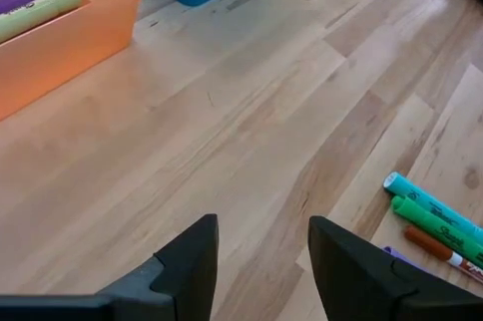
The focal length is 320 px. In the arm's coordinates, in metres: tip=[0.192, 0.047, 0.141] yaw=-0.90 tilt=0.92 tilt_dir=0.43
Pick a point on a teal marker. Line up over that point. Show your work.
Teal marker: pixel (398, 184)
Going straight down, the gripper lands at: (193, 302)
Gap right in the picture ≈ 0.186 m
Gap up in the picture ≈ 0.112 m
Picture right, in the arm's axes = (cos(yaw), sin(yaw)) = (cos(-0.90), sin(-0.90)) = (0.622, -0.783)
Picture up, in the arm's axes = (-sin(yaw), cos(yaw)) = (0.783, 0.622)
Move = gap right · picture right + gap up · picture up = 0.186 · (0.622, -0.783) + 0.112 · (0.783, 0.622) = (0.203, -0.076) m
Target = tip + move = (0.192, 0.047) + (0.203, -0.076) = (0.395, -0.029) m
Distance to move = √(0.203² + (-0.076)²) = 0.217 m
Lined up before the move (within 0.02 m)? 0.217 ≥ 0.02, so no
